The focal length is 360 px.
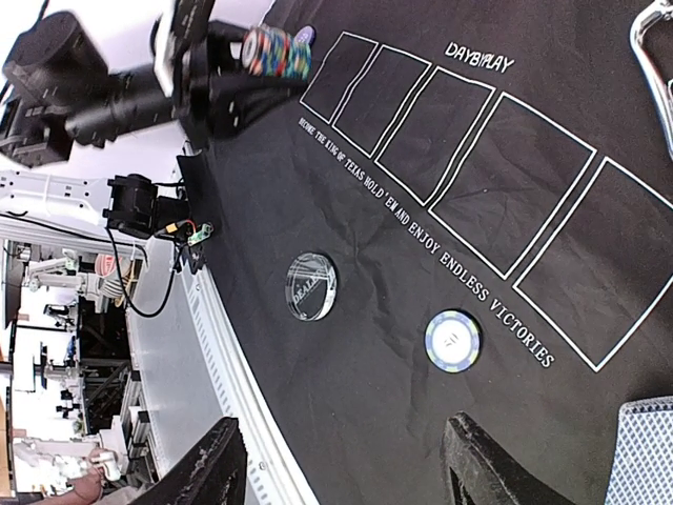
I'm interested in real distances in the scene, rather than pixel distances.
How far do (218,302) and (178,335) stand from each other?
16.9 cm

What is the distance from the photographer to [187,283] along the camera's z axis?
54.6cm

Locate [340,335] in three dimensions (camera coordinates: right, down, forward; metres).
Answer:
(0.001, 0.069, 0.288)

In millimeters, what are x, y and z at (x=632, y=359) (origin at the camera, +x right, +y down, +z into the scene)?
(152, 56, 136)

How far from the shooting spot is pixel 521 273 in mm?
190

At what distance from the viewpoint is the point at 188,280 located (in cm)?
54.4

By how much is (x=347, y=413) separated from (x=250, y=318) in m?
0.17

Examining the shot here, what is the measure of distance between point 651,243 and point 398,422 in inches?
7.88

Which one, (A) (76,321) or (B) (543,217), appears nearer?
(B) (543,217)

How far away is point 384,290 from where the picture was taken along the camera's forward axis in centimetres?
26.2

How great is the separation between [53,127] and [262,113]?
18.3 cm

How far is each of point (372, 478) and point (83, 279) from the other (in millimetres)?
1374

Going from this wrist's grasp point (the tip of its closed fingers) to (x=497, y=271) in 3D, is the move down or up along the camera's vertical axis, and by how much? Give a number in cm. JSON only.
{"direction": "up", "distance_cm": 3.9}

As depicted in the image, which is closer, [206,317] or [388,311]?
[388,311]

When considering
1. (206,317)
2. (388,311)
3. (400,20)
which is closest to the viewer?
(388,311)

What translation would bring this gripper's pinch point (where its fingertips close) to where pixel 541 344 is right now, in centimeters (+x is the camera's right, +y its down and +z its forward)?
(11.3, 0.1, 8.2)

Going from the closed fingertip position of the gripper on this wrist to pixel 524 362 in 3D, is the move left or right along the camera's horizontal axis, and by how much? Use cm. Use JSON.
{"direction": "right", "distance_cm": 10.5}

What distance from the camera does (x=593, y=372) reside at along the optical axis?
15.0 centimetres

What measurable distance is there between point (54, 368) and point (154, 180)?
315.5 centimetres

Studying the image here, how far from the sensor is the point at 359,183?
0.30 meters

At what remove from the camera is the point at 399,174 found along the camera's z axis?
267mm

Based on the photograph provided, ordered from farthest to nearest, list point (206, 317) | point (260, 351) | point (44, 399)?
point (44, 399) > point (206, 317) > point (260, 351)

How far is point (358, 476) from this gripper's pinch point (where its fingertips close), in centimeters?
20.6

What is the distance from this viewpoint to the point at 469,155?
0.22m

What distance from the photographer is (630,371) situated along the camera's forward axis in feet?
0.45

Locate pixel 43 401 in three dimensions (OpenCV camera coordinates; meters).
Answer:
(-2.795, 1.429, 2.390)
